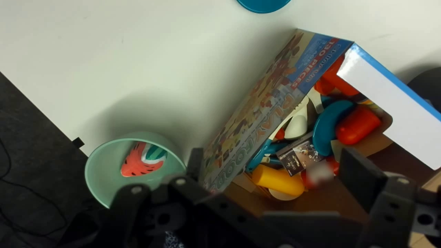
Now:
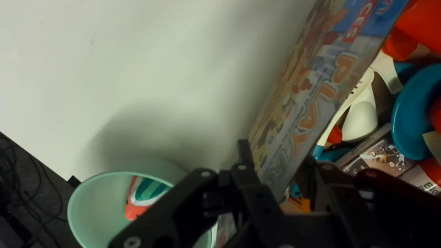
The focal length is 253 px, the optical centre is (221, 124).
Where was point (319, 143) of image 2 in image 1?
[270, 137]
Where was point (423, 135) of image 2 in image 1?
[331, 141]
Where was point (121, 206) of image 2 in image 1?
[118, 165]
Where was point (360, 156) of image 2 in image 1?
[293, 149]
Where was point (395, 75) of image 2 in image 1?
[320, 103]
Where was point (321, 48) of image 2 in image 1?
[280, 85]
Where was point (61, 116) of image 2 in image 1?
[80, 89]
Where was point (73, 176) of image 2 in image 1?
[78, 138]
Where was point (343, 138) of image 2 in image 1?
[285, 136]
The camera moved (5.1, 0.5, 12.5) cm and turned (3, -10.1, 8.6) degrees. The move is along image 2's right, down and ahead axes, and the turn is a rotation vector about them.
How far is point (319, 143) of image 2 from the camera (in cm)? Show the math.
Same point in image 1: (270, 137)
Lens distortion: small
With the camera's turn undone = (270, 137) rotated by (-3, 10.1, -8.6) degrees = (321, 140)
Disparity in y = 140 - 143 = -3 px, too small to triangulate
Estimated depth ≈ 27.7 cm
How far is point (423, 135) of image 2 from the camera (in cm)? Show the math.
Same point in image 1: (331, 141)
Lens distortion: small
With the camera's turn undone = (331, 141) rotated by (-3, 10.1, -8.6) degrees = (392, 135)
Disparity in x = 392 - 423 = -31 px
Pixels from centre = 392 - 221 = 171 px
Depth = (focal length * move right - pixels from centre * move ahead) / disparity = (253 * 5.1 - 171 * 12.5) / (-31) = (1290.3 - 2137.5) / (-31) = -847.2 / (-31) = 27.3 cm
